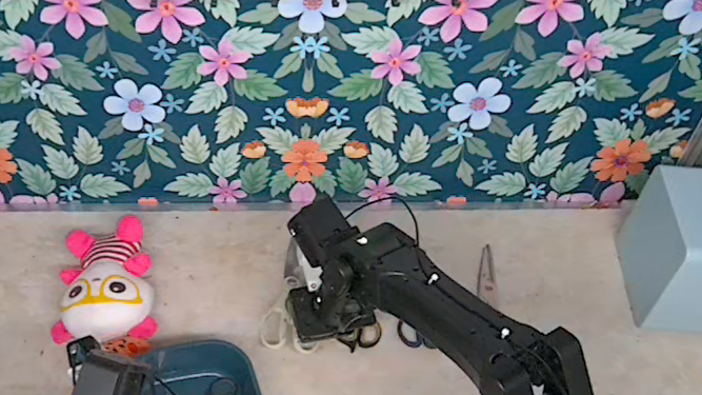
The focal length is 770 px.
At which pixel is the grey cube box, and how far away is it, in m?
(701, 250), 0.967 m
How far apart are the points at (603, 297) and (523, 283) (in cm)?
11.5
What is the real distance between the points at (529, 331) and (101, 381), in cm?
38.2
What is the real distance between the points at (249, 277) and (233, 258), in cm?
4.6
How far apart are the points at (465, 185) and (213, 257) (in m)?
0.424
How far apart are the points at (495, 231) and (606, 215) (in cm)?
18.7
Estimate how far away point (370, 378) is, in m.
1.036
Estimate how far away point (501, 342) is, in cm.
66.9
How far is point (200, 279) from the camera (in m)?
1.146
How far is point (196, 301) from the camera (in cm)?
112.5
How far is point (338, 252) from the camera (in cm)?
80.7
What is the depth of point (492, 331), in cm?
68.2
